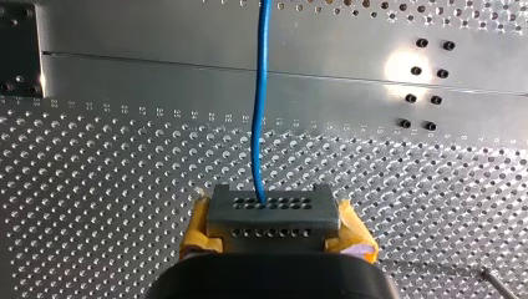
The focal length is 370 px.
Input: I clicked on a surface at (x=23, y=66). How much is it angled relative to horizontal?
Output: 1 degree.
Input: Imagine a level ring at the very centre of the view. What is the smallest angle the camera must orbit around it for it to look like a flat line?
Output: 74 degrees.
